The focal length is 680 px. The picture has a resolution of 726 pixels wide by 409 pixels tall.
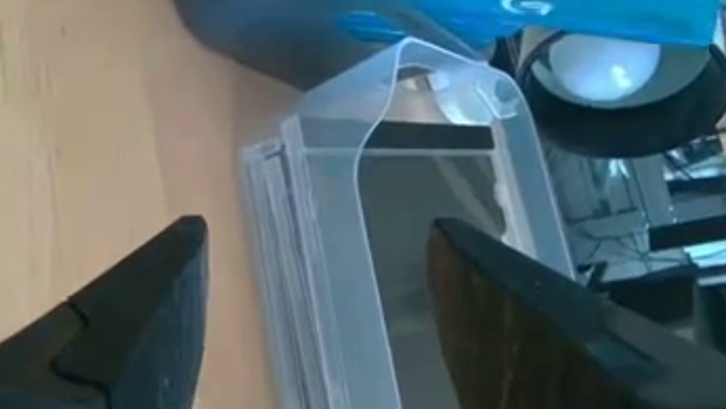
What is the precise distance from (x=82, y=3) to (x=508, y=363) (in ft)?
0.665

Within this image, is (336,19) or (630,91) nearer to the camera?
(336,19)

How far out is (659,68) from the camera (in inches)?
16.57

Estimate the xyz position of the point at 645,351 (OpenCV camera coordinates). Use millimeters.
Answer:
(27, 14, 72)

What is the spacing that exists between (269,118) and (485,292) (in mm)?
228

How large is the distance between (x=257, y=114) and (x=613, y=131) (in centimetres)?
25.0

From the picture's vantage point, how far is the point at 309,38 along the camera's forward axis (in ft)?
0.941

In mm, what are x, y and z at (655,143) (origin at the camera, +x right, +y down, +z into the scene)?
(173, -38, 440)

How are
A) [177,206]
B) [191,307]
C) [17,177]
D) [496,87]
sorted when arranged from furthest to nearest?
[496,87] → [177,206] → [17,177] → [191,307]

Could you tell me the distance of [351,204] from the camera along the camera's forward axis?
250 mm

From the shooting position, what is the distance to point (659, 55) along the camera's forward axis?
414 millimetres

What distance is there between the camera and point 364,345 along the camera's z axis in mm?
248

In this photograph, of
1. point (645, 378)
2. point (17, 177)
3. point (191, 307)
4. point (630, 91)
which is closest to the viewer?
point (645, 378)

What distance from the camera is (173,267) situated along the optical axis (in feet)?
0.276

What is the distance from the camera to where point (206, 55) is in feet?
0.908

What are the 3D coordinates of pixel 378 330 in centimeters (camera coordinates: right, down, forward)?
(0.4, 4.3, 24.3)

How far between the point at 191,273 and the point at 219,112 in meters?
0.196

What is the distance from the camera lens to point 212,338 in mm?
244

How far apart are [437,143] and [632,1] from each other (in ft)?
0.321

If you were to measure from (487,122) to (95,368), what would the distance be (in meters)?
0.321

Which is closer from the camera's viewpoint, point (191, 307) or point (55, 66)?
point (191, 307)

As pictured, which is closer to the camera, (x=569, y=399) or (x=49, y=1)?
(x=569, y=399)

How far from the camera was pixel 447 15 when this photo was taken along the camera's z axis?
0.294 meters
